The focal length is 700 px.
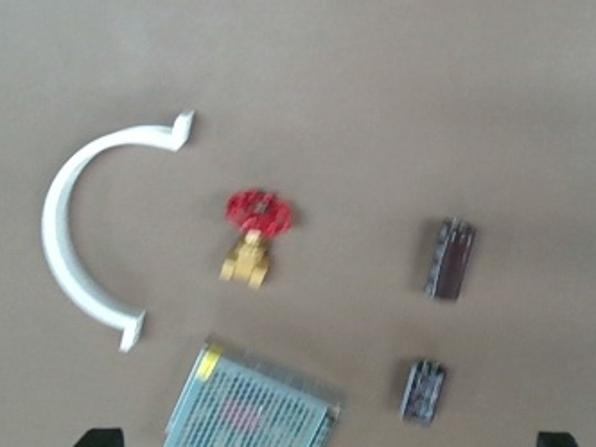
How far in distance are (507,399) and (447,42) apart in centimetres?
31.0

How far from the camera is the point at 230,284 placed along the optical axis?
596 millimetres

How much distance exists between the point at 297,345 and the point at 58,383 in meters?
0.211

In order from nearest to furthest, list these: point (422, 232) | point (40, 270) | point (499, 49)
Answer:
point (499, 49), point (422, 232), point (40, 270)

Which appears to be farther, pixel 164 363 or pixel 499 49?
pixel 164 363

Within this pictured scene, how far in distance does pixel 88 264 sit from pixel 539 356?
390mm

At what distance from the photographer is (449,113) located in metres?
0.548

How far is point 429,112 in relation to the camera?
0.549 m

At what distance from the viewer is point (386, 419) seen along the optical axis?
0.610 meters

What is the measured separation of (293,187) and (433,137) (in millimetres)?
121

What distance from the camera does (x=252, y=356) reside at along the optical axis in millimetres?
605

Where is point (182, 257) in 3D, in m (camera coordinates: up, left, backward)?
(-0.028, 0.095, -0.595)

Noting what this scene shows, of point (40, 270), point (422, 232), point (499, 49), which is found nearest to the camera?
point (499, 49)

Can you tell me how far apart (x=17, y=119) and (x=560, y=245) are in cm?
45.5

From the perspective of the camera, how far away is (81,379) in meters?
0.628

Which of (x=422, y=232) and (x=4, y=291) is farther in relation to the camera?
(x=4, y=291)

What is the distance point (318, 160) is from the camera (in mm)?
566

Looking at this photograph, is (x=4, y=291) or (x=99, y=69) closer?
(x=99, y=69)

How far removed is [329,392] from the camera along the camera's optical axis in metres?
0.605

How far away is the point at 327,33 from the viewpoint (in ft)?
1.782

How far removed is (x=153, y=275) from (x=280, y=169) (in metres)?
0.141

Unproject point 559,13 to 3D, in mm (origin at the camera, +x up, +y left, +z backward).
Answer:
(165, -205, -522)

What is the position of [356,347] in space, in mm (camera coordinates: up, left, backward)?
(-106, -51, -598)
